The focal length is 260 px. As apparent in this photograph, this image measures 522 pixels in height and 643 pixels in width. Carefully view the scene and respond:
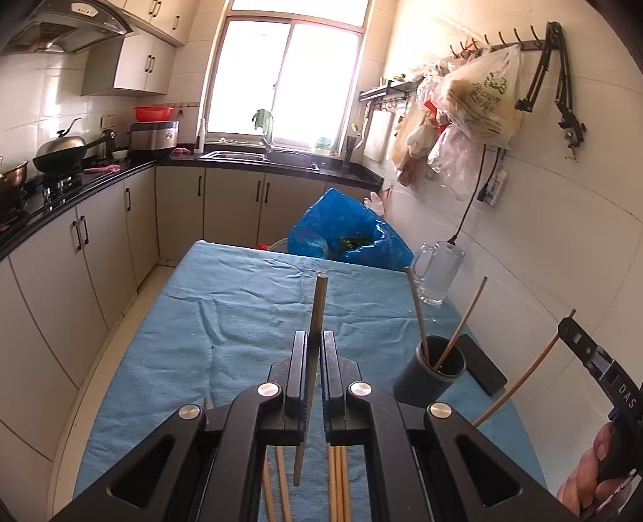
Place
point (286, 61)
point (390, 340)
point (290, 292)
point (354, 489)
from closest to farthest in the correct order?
1. point (354, 489)
2. point (390, 340)
3. point (290, 292)
4. point (286, 61)

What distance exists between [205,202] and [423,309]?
139.3cm

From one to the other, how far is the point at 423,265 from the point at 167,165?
1508 millimetres

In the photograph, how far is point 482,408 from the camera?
0.341m

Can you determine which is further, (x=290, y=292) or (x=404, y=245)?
(x=404, y=245)

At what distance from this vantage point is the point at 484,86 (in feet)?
1.466

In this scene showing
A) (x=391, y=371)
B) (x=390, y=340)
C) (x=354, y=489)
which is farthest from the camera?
(x=390, y=340)

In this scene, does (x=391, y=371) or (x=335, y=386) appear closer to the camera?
(x=335, y=386)

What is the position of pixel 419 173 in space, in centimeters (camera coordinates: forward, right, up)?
(107.4, 45.4, 40.8)

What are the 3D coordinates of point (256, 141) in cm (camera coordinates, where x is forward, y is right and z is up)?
(186.1, -51.3, 97.3)

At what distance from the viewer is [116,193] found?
3.010 ft

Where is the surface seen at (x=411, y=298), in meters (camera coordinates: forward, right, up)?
(0.617, 0.229, -0.093)

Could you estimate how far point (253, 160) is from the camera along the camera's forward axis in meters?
1.454

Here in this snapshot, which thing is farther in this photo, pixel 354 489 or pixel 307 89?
pixel 307 89

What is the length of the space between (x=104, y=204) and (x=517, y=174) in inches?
61.74

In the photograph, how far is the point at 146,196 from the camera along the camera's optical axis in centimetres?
124.8

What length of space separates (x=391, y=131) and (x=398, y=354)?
4.625 ft

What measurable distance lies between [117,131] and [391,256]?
1.989 m

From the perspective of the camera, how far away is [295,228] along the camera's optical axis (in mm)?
833

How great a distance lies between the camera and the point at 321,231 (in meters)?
0.901

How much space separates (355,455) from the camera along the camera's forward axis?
0.834 ft

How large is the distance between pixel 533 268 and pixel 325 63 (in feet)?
6.641

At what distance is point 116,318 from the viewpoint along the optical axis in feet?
3.400
